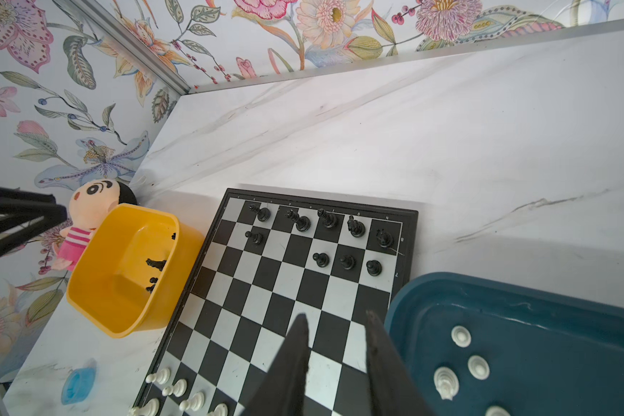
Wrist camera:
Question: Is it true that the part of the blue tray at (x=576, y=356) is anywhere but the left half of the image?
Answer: yes

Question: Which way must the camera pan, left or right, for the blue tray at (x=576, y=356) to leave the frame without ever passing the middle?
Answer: left

